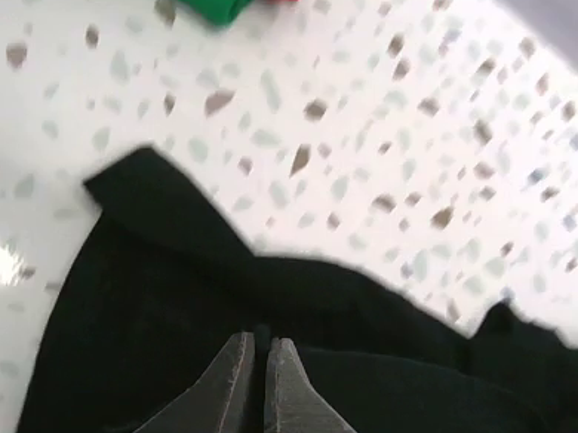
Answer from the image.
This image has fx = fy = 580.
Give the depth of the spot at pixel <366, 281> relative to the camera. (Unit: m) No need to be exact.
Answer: 0.41 metres
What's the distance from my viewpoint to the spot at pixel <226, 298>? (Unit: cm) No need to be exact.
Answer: 37 centimetres
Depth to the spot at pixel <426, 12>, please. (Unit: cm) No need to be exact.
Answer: 54 centimetres
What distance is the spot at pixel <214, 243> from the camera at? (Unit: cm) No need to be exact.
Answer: 38 centimetres
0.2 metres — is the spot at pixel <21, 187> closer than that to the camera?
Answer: No
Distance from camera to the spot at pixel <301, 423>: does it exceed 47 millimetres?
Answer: Yes
